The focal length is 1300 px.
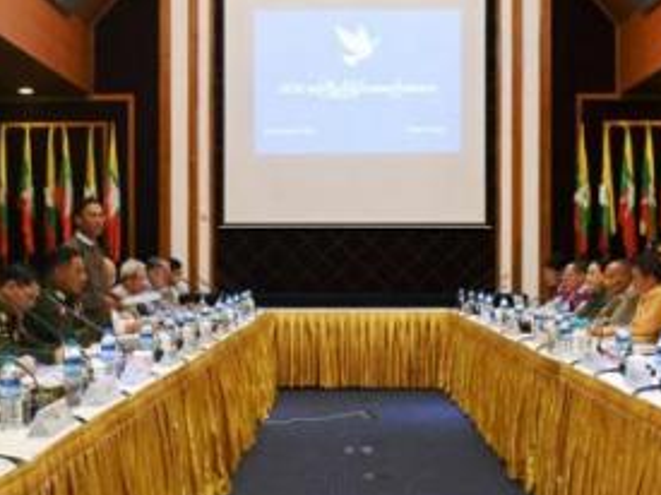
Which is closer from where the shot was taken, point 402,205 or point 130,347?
point 130,347

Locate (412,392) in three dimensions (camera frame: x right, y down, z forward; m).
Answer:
(0.58, 1.03, 9.18)

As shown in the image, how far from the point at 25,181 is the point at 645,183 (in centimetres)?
524

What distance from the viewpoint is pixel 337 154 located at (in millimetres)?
10929

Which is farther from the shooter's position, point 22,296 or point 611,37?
point 611,37

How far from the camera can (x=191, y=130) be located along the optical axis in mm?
11157

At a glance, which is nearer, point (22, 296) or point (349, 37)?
point (22, 296)

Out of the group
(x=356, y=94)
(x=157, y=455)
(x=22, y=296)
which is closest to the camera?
(x=157, y=455)

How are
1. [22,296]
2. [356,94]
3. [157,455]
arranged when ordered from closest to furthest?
1. [157,455]
2. [22,296]
3. [356,94]

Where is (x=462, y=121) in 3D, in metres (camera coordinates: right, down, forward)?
(1.12, -1.06, 11.02)

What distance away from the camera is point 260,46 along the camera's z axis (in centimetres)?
1100

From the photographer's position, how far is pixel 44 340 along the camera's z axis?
522 centimetres

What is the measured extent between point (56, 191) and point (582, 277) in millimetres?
4711

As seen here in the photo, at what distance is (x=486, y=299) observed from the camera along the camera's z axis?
8999mm

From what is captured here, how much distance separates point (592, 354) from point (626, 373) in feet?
2.22

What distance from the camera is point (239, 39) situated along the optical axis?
36.3ft

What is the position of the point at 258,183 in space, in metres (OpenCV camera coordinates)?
(-0.61, -0.54, 11.08)

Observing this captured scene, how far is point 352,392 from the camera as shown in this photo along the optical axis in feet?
29.9

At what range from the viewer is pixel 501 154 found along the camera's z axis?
1120 cm

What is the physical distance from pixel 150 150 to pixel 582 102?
371 cm

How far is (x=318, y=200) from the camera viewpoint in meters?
11.0

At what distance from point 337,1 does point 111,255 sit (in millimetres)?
2852

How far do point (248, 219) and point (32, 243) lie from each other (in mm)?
1834
